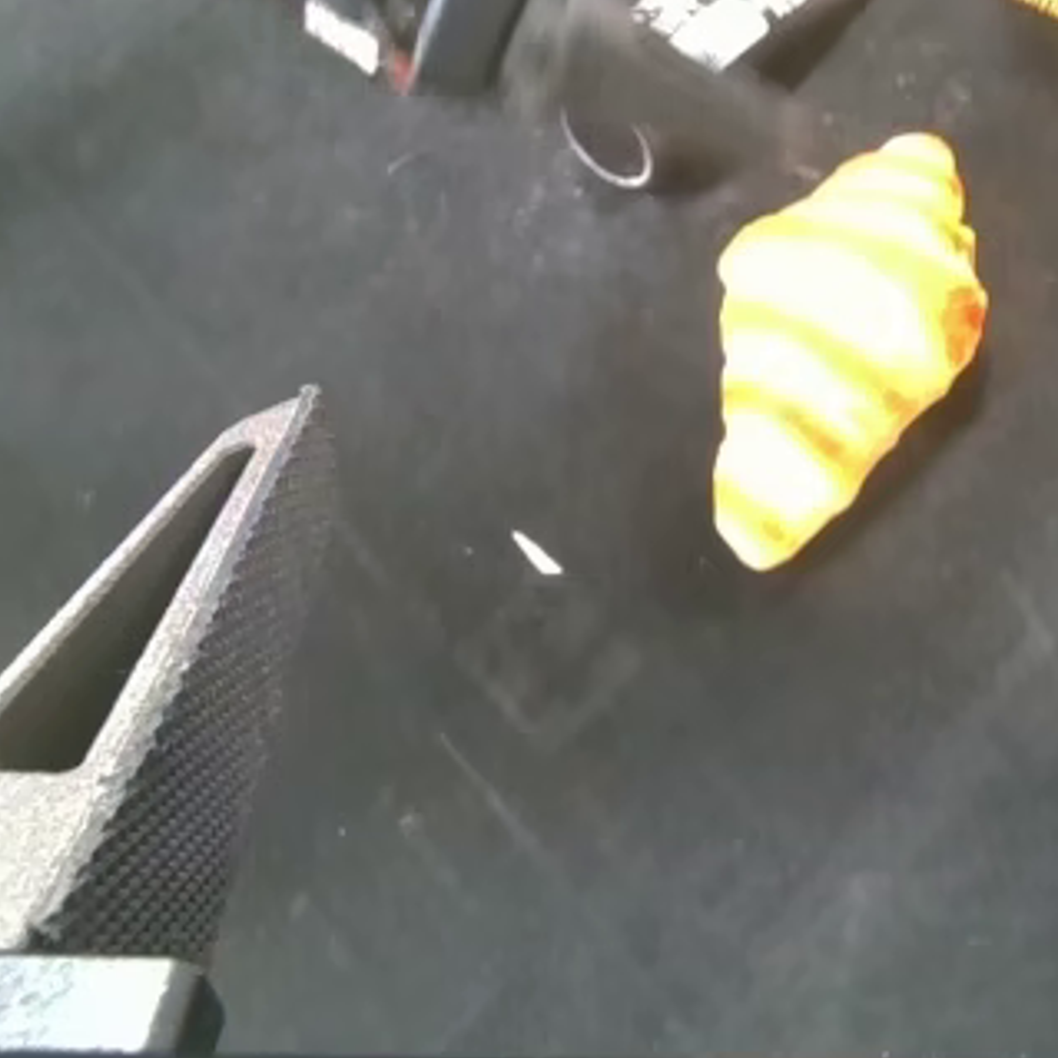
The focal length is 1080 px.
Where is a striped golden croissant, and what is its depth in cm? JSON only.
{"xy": [847, 270], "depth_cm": 32.2}
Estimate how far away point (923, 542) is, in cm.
33.5
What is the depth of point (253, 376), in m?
0.420
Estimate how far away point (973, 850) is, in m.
0.301
